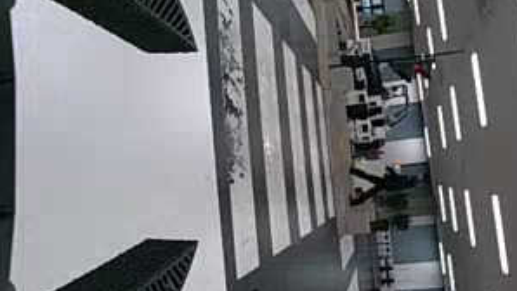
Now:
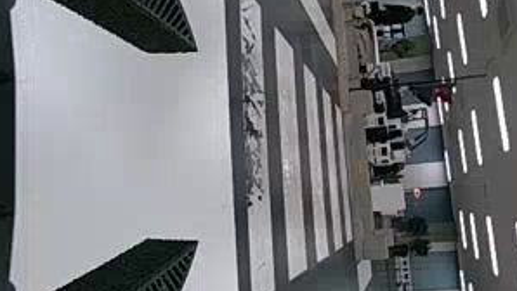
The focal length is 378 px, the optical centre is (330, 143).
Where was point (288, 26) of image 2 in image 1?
[266, 2]
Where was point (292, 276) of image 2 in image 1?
[276, 251]
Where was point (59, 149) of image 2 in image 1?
[43, 120]
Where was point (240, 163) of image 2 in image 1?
[221, 141]
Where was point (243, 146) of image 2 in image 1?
[224, 123]
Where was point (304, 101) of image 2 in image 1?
[284, 78]
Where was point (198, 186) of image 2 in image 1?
[181, 158]
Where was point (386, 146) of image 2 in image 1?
[366, 123]
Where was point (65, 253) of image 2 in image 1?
[54, 220]
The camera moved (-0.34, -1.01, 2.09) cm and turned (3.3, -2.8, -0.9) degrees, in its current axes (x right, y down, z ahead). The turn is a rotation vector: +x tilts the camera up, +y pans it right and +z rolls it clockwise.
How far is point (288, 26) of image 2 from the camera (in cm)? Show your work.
Match in image 1: (266, 2)
Lens distortion: small
Corrected for the turn = (266, 2) rotated by (-3.3, 2.8, 0.9) degrees = (288, 26)
Shift in x = 288 − 288 = 0 px, too small to triangulate
Depth by eye ≈ 394.7 cm
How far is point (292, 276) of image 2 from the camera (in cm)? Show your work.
Match in image 1: (276, 251)
Lens distortion: small
Corrected for the turn = (276, 251) rotated by (-3.3, 2.8, 0.9) degrees = (292, 274)
Shift in y = 274 − 276 = -2 px, too small to triangulate
Depth by eye ≈ 315.4 cm
